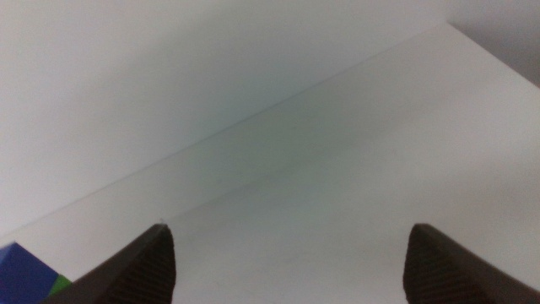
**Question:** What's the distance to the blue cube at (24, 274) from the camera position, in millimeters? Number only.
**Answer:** 316

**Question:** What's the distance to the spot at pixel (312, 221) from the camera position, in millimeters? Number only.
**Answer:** 395

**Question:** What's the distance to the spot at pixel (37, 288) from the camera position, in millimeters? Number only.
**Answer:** 321

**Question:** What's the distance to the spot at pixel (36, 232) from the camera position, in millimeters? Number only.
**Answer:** 693

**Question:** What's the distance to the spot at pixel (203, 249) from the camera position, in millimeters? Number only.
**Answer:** 441

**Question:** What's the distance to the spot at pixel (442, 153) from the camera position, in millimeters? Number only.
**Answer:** 384

